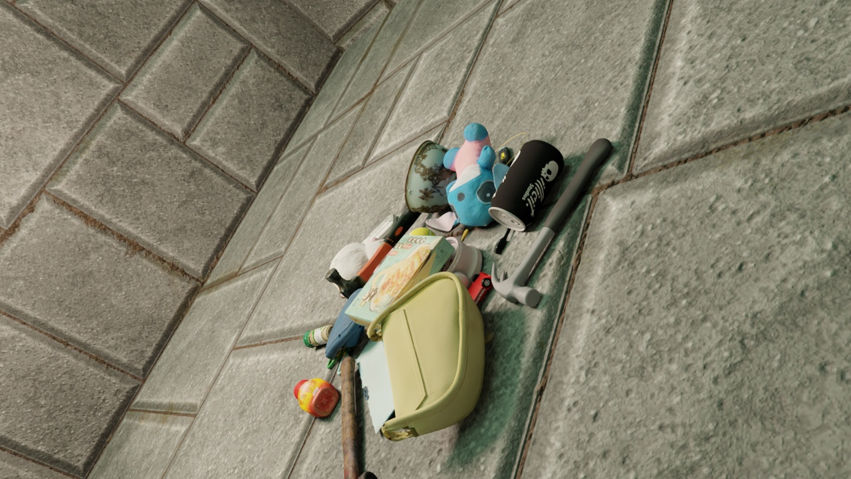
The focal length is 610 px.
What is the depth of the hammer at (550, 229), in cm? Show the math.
Opposite edges: (599, 138), (520, 304)
Real size across the line of sight ≈ 29.5 cm
Apparent size = √((599 - 520)² + (304 - 138)²) = 184 px
Depth = focal length × real size / apparent size = 610 × 29.5 / 184 = 97.8 cm
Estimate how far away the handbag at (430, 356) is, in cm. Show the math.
Opposite edges: (427, 277), (426, 434)
Real size across the line of sight ≈ 23.9 cm
Apparent size = √((427 - 426)² + (434 - 277)²) = 157 px
Depth = focal length × real size / apparent size = 610 × 23.9 / 157 = 92.9 cm
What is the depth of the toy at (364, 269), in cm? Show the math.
Opposite edges: (336, 285), (391, 242)
Real size across the line of sight ≈ 16.3 cm
Apparent size = √((391 - 336)² + (285 - 242)²) = 70 px
Depth = focal length × real size / apparent size = 610 × 16.3 / 70 = 142.0 cm
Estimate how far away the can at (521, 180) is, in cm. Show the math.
Opposite edges: (549, 143), (502, 225)
Real size across the line of sight ≈ 16.3 cm
Apparent size = √((549 - 502)² + (225 - 143)²) = 95 px
Depth = focal length × real size / apparent size = 610 × 16.3 / 95 = 104.7 cm
